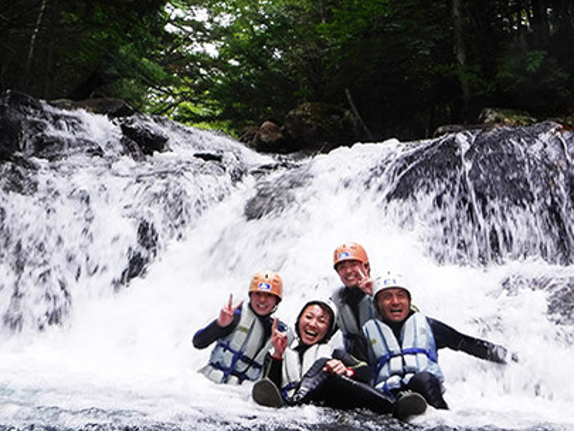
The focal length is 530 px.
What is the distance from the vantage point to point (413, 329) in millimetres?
4481

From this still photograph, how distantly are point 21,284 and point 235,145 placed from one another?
1058cm

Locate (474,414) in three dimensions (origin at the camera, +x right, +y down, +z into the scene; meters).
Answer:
(1.43, 1.53, 4.13)

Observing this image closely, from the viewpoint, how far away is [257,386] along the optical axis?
13.4 ft

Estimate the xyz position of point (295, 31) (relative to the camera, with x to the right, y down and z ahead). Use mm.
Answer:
(270, -6210, 17872)

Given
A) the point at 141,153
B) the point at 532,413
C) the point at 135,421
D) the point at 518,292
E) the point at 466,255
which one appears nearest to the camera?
the point at 135,421

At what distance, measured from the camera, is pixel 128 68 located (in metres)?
18.4

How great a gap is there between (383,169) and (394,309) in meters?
4.64

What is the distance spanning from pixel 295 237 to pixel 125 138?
7.48m

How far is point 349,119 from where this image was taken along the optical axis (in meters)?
17.8

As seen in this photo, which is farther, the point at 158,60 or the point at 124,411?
the point at 158,60

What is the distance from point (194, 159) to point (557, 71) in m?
8.88

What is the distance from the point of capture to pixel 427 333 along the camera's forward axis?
14.7 ft

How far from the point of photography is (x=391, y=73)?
656 inches

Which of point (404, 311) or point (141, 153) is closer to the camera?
point (404, 311)

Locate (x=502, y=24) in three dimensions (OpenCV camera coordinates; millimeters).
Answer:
(6318, -5612, 15894)

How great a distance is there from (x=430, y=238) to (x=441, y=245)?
0.62ft

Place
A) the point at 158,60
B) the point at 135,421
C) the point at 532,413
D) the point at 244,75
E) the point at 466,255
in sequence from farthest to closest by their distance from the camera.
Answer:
1. the point at 158,60
2. the point at 244,75
3. the point at 466,255
4. the point at 532,413
5. the point at 135,421

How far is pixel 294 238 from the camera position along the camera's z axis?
8.05 m

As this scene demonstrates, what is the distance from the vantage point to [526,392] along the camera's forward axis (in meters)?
5.03

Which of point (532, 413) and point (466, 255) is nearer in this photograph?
point (532, 413)

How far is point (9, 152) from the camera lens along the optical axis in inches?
389

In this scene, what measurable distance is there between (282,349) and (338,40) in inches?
511
